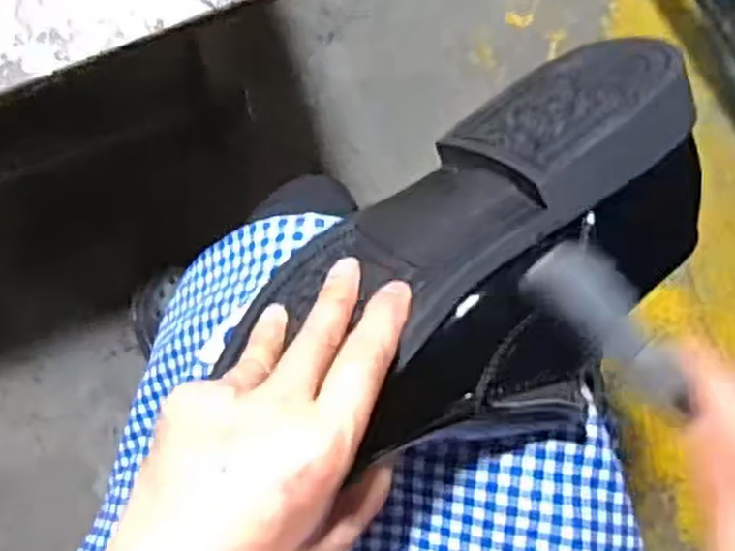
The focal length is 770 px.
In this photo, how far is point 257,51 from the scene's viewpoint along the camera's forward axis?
79.8 cm

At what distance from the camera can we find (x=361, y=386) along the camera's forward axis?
0.853ft

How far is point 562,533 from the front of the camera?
34.9 cm

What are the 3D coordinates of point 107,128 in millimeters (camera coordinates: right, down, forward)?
(-269, -150, 765)

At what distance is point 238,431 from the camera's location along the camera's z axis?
24.5 cm

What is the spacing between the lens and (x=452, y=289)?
30.3 centimetres

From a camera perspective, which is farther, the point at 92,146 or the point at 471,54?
the point at 471,54

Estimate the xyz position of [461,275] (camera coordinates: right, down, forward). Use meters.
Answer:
(0.033, 0.001, 0.307)

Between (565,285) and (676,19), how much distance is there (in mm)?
668

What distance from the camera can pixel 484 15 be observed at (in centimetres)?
85.5

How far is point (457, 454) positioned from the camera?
0.35 m

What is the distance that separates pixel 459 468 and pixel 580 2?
2.161 feet

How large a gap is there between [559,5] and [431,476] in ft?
2.12

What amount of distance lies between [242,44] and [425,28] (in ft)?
0.63

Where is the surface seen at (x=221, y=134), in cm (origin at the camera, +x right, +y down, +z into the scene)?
(-15.5, -14.4, 79.4)

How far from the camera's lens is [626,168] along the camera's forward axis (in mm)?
338

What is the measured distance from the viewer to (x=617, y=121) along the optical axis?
13.04 inches

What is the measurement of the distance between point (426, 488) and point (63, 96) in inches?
22.69

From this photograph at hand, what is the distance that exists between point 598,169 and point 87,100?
22.69 inches
